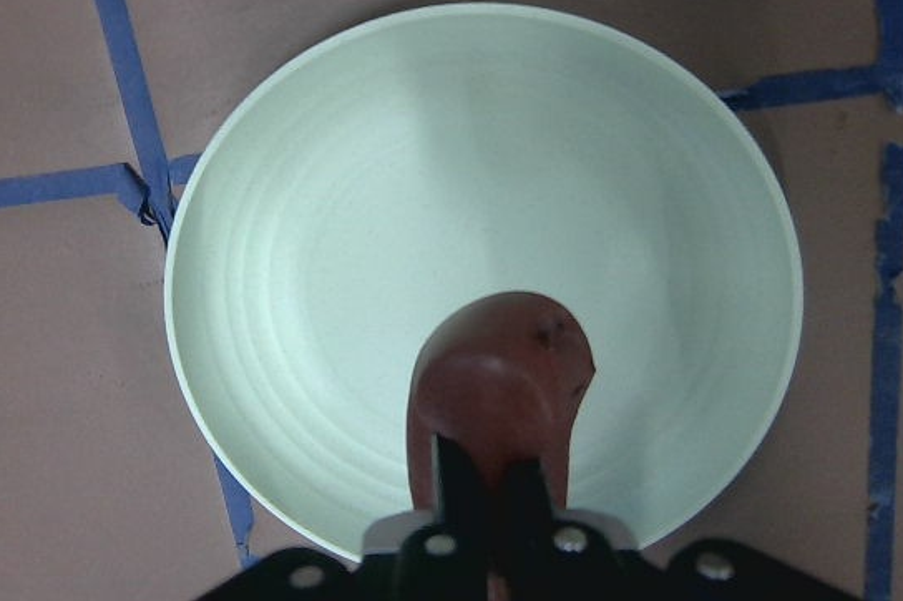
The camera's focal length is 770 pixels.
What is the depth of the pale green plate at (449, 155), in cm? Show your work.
True size ≈ 19.4 cm
Edge pixels: (167, 291), (798, 263)
Size in the image = √((798 − 167)² + (291 − 263)²) = 632 px
Distance from the camera = focal length × true size ÷ size in the image = 770 × 19.4 ÷ 632 = 23.6 cm
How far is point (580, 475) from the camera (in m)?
0.275
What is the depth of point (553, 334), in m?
0.159
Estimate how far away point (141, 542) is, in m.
0.308
